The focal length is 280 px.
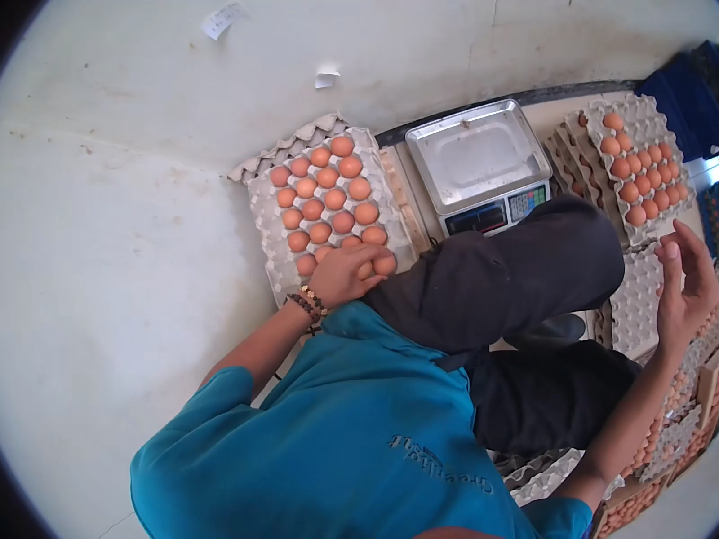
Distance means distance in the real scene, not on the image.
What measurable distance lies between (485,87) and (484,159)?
7.60 inches

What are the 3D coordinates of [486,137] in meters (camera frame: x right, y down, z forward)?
(0.313, -0.332, 0.584)

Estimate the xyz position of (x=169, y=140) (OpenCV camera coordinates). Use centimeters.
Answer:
(-35.9, -23.2, 38.2)

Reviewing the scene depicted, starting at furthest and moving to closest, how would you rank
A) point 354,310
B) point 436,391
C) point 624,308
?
1. point 624,308
2. point 354,310
3. point 436,391

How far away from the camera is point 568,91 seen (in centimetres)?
53.9

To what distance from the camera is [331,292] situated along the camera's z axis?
1.336ft

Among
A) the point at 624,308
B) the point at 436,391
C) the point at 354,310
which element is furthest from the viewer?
the point at 624,308

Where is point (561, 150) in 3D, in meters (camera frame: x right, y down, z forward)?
(0.471, -0.279, 0.477)

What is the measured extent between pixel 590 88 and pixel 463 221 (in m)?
0.683

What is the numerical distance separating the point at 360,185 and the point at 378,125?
0.815ft

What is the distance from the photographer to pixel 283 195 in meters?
0.522

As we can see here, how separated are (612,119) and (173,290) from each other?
859 mm

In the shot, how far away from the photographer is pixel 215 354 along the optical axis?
0.427 meters

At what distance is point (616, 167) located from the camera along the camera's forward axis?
0.316 m

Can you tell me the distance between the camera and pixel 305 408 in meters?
0.201

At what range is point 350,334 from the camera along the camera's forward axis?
416 mm

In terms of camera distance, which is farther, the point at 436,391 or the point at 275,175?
the point at 275,175

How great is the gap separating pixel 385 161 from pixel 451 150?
7.40 inches

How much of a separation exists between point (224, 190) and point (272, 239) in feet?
0.610

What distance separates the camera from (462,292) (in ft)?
1.044

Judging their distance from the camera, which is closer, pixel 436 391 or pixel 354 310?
pixel 436 391

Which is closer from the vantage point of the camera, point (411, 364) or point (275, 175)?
point (411, 364)

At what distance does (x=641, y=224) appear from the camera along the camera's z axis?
1.009 ft
